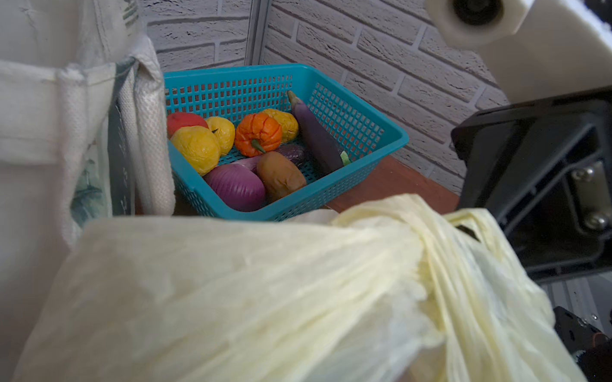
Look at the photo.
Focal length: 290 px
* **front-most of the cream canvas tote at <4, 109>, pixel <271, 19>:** cream canvas tote at <4, 109>
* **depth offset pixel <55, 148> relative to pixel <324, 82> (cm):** -45.0
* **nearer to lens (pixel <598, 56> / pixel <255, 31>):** pixel <598, 56>
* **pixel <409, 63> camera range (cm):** 58.1
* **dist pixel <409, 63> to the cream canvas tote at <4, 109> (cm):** 61.8
